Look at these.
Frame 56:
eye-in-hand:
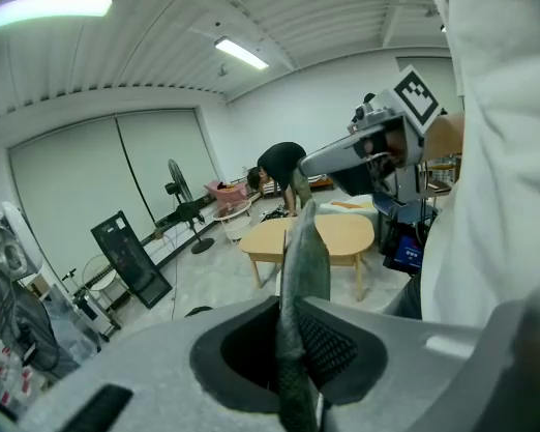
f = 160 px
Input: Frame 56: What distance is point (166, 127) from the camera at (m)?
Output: Around 2.63m.
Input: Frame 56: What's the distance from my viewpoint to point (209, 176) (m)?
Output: Around 3.60m.
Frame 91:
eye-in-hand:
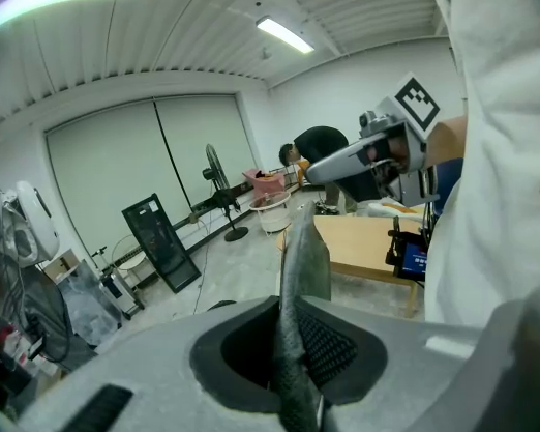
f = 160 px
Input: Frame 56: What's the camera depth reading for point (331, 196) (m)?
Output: Around 2.93m.
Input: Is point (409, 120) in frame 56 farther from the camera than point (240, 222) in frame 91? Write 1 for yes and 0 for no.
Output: 0
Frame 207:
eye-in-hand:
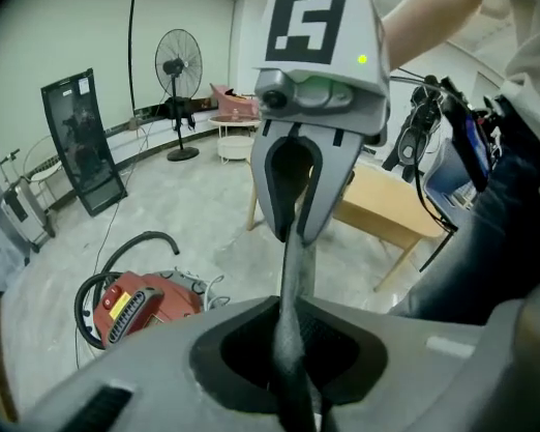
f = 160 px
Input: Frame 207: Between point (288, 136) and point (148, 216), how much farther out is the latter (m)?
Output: Around 0.89m.
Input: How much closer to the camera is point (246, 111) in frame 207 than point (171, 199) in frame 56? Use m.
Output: 0.59m.
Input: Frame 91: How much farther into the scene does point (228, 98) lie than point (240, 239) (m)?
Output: Around 0.63m.
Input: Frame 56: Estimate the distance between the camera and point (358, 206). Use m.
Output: Around 1.52m.
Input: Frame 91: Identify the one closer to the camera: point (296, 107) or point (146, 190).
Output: Point (146, 190).
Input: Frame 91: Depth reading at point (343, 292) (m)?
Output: Around 1.02m.
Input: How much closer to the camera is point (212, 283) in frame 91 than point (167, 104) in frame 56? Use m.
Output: 0.78m.
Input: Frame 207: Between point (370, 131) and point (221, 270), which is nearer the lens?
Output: Point (370, 131).
